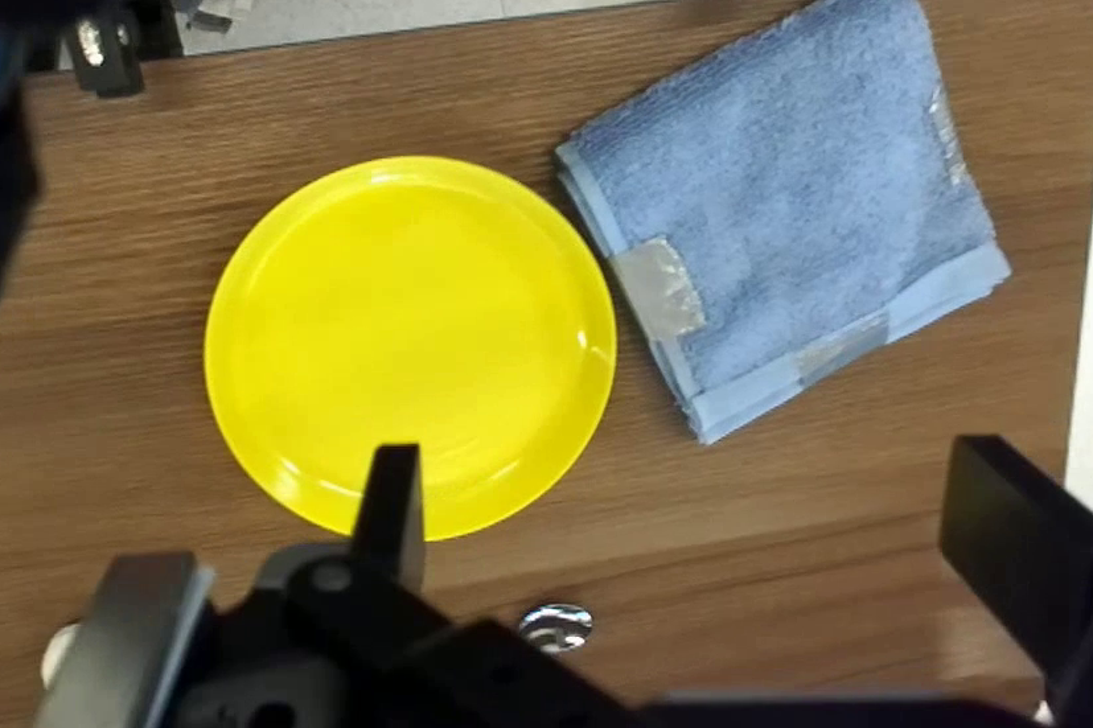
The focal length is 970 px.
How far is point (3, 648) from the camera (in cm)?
46.7
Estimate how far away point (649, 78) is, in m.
0.424
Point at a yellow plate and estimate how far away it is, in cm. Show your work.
Pixel: (407, 337)
Endpoints: (205, 332), (617, 362)
Apparent size = sqrt((617 - 205)**2 + (362 - 332)**2) = 413 px
Physical size ~ 18.6 cm
Distance = focal length * physical size / apparent size = 970 * 18.6 / 413 = 43.7 cm
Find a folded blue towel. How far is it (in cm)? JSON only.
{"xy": [798, 189], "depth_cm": 43.1}
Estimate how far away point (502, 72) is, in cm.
41.2
